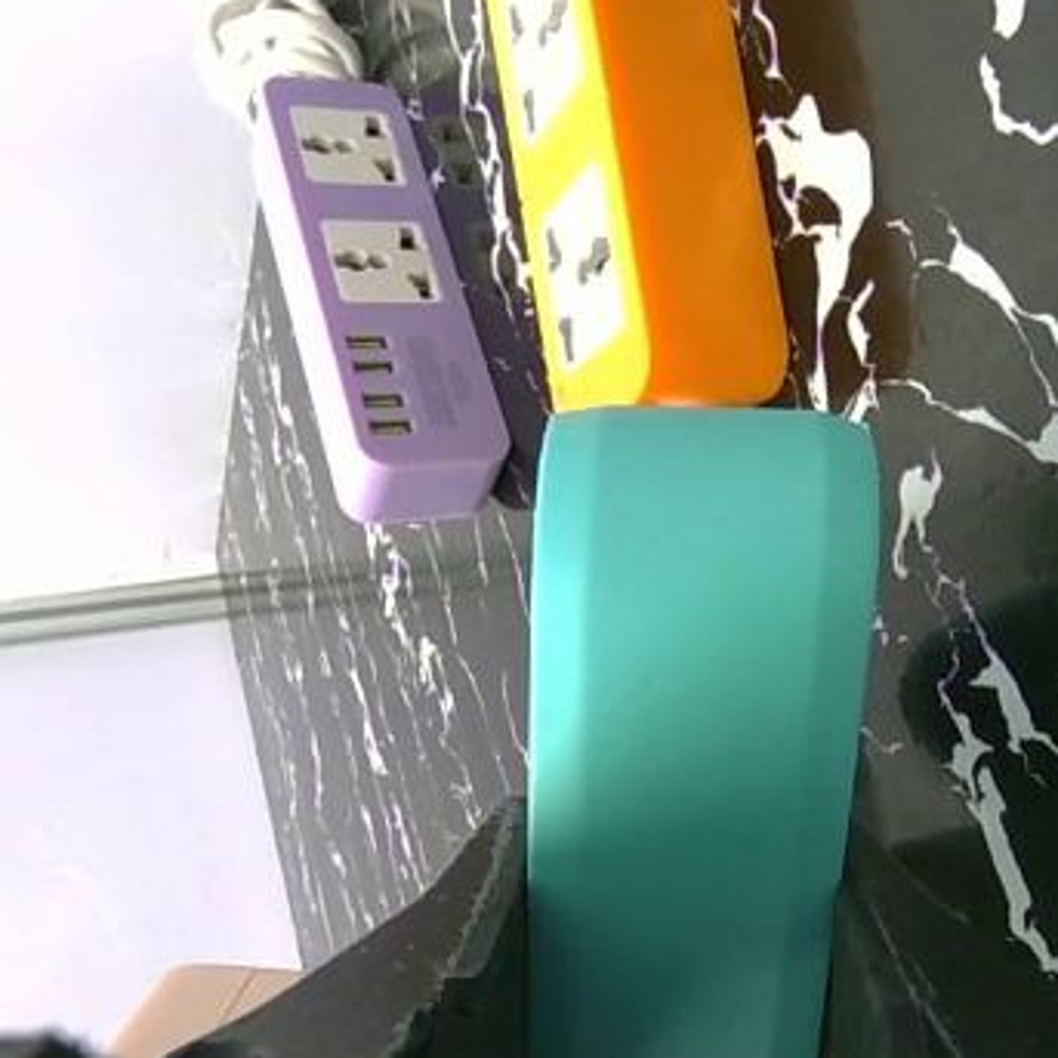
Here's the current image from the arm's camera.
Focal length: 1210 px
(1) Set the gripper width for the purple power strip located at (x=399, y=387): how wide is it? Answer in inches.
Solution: 2.1 in
